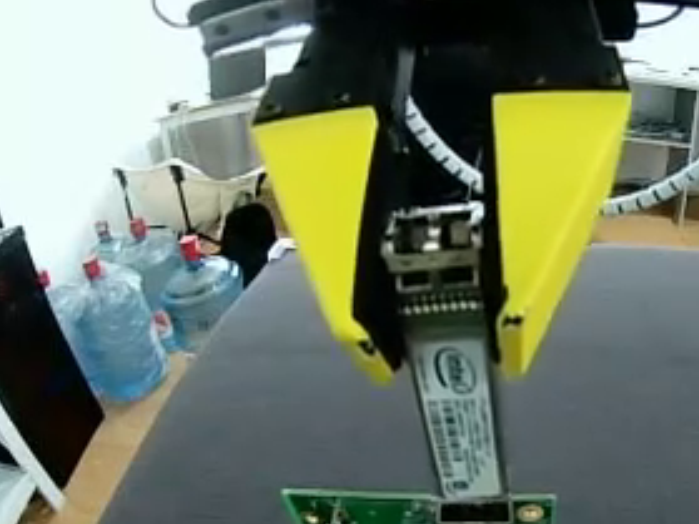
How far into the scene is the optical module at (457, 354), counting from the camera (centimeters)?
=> The depth is 9.6 cm.
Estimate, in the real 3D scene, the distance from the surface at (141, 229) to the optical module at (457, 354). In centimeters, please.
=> roughly 199.8 cm
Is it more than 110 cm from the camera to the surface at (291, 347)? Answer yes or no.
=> No.
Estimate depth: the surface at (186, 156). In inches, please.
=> Roughly 113.6 in from the viewpoint.
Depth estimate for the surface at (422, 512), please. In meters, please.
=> About 0.113 m.
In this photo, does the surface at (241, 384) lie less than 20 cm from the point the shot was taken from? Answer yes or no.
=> No.
